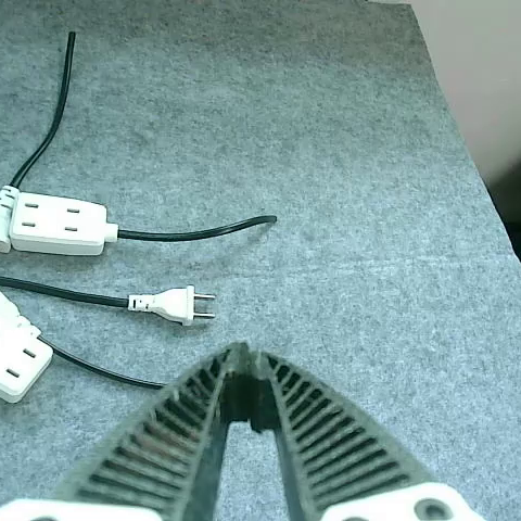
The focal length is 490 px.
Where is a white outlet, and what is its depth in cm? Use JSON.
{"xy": [55, 224], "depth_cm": 28.1}
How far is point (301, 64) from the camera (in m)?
0.462
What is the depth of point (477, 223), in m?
0.483
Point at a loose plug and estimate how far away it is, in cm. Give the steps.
Pixel: (169, 306)
Edge pixels: (171, 289), (171, 321)
Size in pixels = 321 - 289 = 32 px
Physical size: about 2.0 cm
Depth = focal length * physical size / size in pixels = 490 * 2.0 / 32 = 30.6 cm
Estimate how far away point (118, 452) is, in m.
0.087
